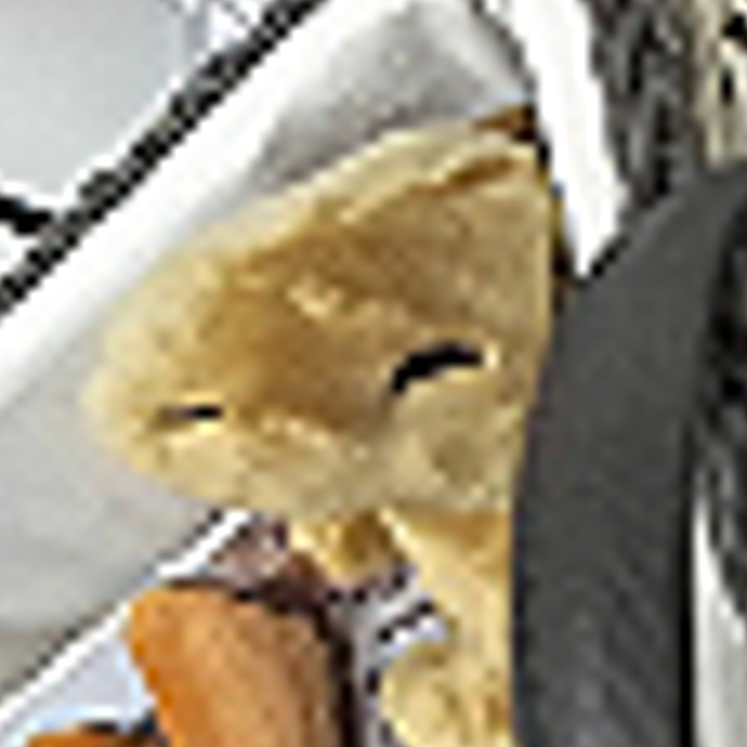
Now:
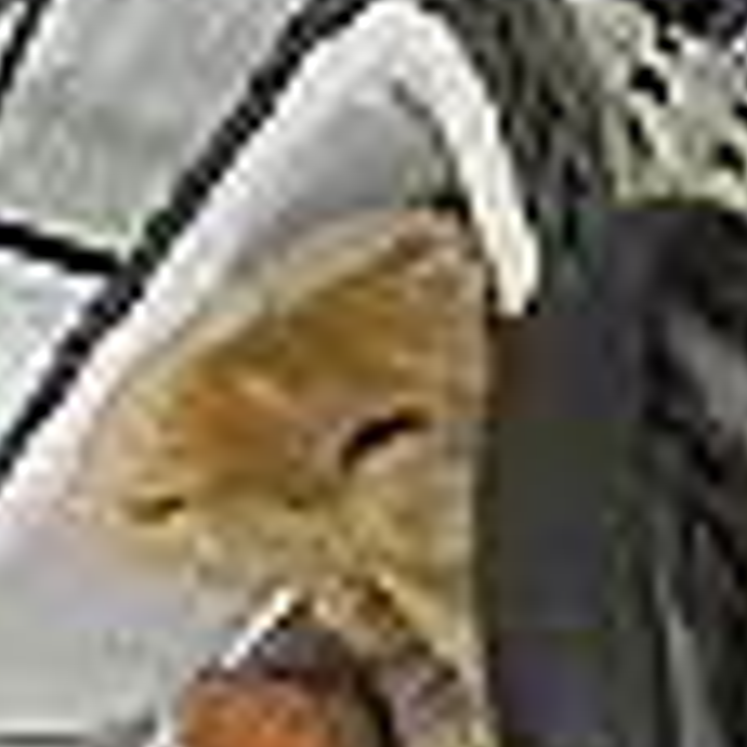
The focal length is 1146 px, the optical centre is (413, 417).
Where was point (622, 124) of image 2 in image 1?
[715, 73]
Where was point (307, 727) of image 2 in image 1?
[268, 652]
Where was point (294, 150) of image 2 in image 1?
[348, 43]
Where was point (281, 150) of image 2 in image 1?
[333, 41]
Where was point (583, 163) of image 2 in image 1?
[674, 108]
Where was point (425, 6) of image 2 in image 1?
out of view
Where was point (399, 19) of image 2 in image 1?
out of view
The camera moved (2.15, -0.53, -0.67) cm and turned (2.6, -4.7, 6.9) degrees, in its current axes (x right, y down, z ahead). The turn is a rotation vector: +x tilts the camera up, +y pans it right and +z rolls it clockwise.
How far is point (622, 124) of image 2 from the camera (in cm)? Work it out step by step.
Match in image 1: (715, 73)
Lens distortion: small
With the camera's turn undone = (715, 73) rotated by (-2.6, 4.7, -6.9) degrees = (772, 82)
Disparity in x = 772 - 622 = 150 px
Pixels from centre = 772 - 413 = 359 px
Depth = (focal length × move right - pixels from centre × move ahead) / disparity = (1146 × 2.15 - 359 × (-0.67)) / 150 = (2463.9 - (-240.53)) / 150 = 2704.43 / 150 = 18.0 cm
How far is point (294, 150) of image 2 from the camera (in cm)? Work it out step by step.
Match in image 1: (348, 43)
Lens distortion: small
With the camera's turn undone = (348, 43) rotated by (-2.6, 4.7, -6.9) degrees = (401, 105)
Disparity in x = 401 - 294 = 107 px
Pixels from centre = 401 - 413 = -12 px
Depth = (focal length × move right - pixels from centre × move ahead) / disparity = (1146 × 2.15 - (-12) × (-0.67)) / 107 = (2463.9 - 8.04) / 107 = 2455.86 / 107 = 23.0 cm
